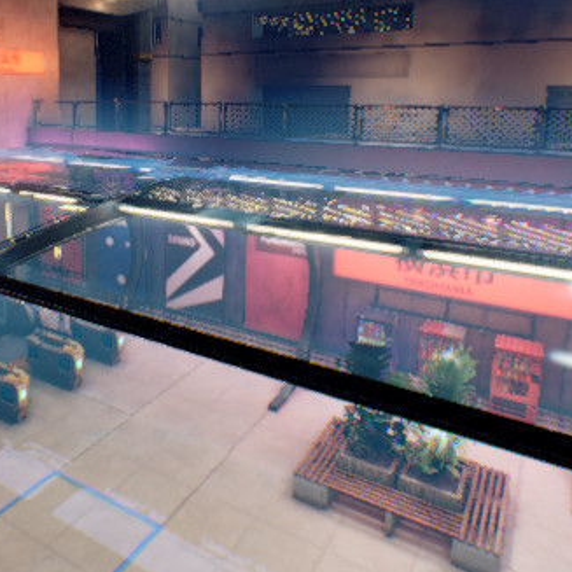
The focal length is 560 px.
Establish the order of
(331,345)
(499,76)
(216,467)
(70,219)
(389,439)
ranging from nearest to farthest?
(70,219), (389,439), (216,467), (331,345), (499,76)

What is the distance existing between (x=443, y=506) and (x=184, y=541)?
17.1 feet

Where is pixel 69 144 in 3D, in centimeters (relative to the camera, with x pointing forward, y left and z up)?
(2258, 945, 612)

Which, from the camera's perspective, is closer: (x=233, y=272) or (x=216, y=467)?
(x=216, y=467)

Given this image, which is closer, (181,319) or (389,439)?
(389,439)

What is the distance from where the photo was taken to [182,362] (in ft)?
61.9

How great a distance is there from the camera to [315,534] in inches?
499

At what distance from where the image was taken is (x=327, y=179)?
11192 mm

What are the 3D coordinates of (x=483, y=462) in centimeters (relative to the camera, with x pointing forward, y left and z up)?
(1557, -451, -400)

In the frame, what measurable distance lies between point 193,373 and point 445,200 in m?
10.7

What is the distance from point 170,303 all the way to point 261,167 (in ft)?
34.8

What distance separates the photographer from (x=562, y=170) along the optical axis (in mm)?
15932

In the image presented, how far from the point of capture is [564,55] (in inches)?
1286

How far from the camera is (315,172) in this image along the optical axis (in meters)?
14.2

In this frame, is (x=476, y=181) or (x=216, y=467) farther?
(x=476, y=181)

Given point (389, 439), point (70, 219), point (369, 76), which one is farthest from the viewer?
point (369, 76)

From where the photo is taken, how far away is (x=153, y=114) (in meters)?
44.0

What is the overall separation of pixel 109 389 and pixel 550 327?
41.0 feet

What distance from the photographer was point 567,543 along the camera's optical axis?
43.9 feet

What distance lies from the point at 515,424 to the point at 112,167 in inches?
439

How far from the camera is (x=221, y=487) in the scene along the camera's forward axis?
1359 centimetres

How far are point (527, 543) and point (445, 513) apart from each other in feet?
5.79

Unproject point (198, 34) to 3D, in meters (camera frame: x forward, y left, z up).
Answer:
(47.00, 7.77, 22.75)
